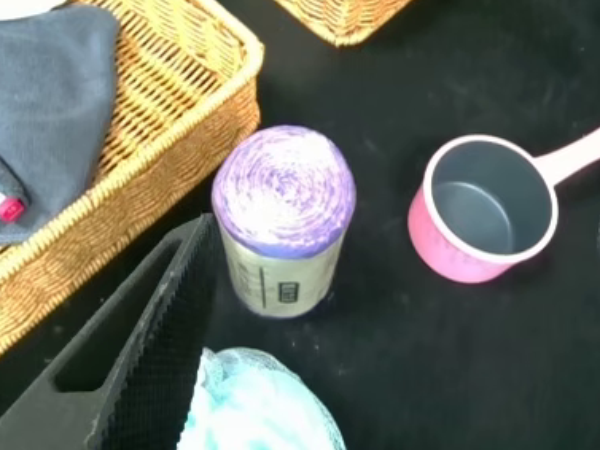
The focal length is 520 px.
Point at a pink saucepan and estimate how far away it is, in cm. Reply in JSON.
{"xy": [484, 202], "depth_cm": 36.7}
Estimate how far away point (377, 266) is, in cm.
33.8
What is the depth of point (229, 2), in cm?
39.8
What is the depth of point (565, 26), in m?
0.47
